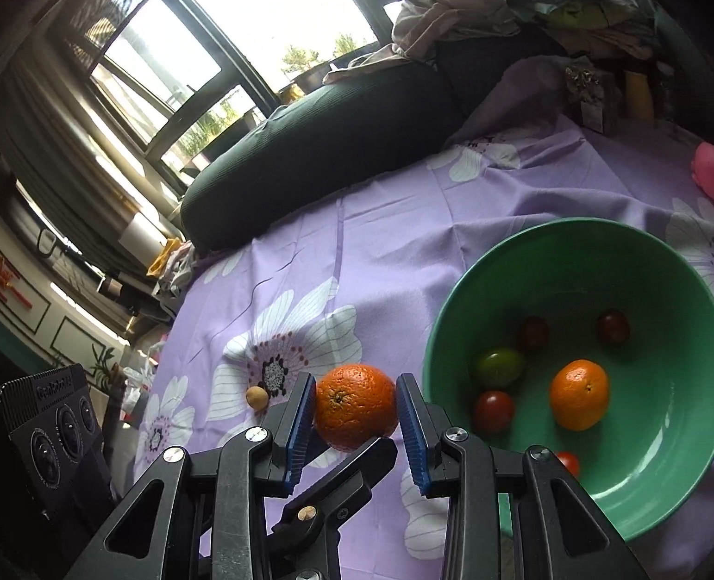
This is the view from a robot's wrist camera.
Query: Depth of the point at (234,187) from the viewer?
Result: 23.9 inches
Query: I need the actual distance from the point at (383,214) to the point at (558,360), not the on-screen one.
Result: 12.5 inches
Query: does the point at (492,301) sit closer to the lens than the point at (473,169) does
Answer yes or no.
Result: yes
Query: Camera distance of the point at (345,146)?
Result: 20.5 inches
Query: How far back from the lens is the point at (383,214)?
Result: 16.5 inches
Query: Is the gap between the camera and the point at (558,360) smaller than 3 inches? Answer yes or no.
Result: no
Query: For this image, is the point at (530,301) less than 4 inches away from the camera? Answer yes or no.
Result: no
Query: how far away is the point at (530,301) from the point at (234,187)
Result: 25.4 inches
